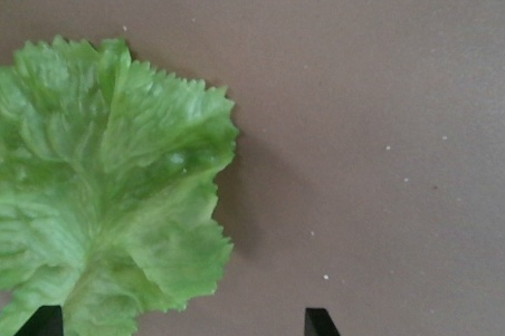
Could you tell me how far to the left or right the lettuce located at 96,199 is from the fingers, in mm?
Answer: 38 millimetres to the left
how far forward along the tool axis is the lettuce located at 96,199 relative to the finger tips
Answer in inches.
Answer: 0.8 inches
